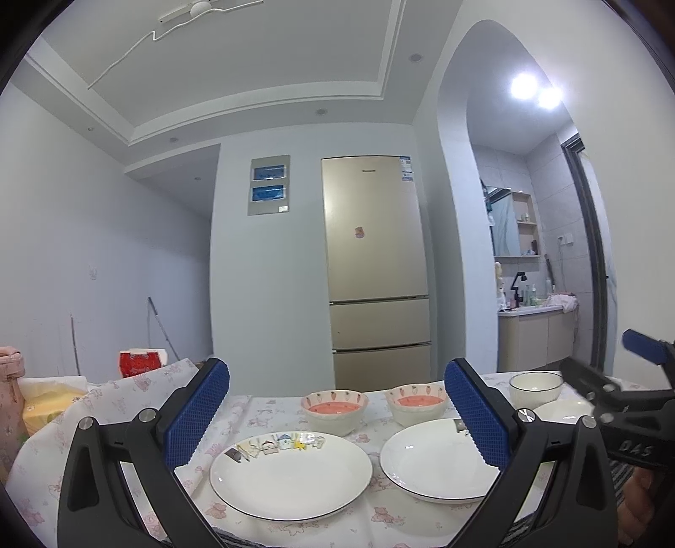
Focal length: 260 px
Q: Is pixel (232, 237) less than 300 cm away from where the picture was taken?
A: yes
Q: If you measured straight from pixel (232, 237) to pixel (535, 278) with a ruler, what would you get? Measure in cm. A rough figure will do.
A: 255 cm
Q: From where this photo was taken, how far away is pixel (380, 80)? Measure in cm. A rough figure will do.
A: 150 cm
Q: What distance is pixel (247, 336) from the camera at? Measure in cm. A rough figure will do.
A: 178 cm
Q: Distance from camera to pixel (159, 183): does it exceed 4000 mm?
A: no
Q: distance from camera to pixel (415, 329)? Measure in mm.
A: 1281 mm
